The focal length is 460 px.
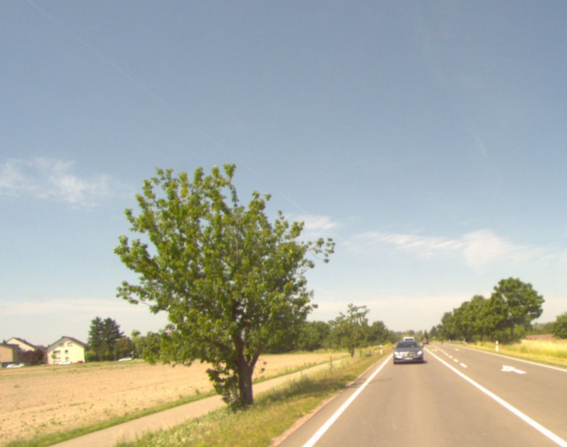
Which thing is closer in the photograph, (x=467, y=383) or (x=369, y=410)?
(x=369, y=410)

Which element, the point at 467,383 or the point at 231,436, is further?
the point at 467,383

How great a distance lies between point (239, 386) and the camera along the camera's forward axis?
15494 mm

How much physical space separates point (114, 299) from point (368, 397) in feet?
28.0

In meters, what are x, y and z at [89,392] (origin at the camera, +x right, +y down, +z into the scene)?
(-13.60, 12.30, 35.82)

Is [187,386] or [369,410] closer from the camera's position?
[369,410]

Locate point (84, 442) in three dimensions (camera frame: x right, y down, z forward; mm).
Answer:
(-6307, 7063, 15691)

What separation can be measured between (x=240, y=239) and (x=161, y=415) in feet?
33.0

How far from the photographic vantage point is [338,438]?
7235mm

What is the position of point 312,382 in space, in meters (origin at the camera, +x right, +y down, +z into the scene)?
(1.10, 6.38, 18.41)

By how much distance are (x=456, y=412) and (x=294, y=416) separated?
3.48 meters

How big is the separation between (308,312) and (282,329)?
0.97m

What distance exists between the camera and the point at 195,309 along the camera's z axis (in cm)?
1420

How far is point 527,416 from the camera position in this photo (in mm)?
7746

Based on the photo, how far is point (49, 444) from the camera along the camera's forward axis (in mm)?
15297

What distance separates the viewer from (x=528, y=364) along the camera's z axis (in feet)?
70.9

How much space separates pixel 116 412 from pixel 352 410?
16.8 metres

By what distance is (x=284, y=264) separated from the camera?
536 inches

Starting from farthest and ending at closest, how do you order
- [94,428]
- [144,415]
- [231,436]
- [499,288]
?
1. [499,288]
2. [144,415]
3. [94,428]
4. [231,436]

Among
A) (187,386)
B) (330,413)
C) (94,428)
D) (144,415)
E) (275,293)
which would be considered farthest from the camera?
(187,386)

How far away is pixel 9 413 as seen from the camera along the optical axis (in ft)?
85.7

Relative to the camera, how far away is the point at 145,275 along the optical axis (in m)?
14.1

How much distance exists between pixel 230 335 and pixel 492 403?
6816 millimetres
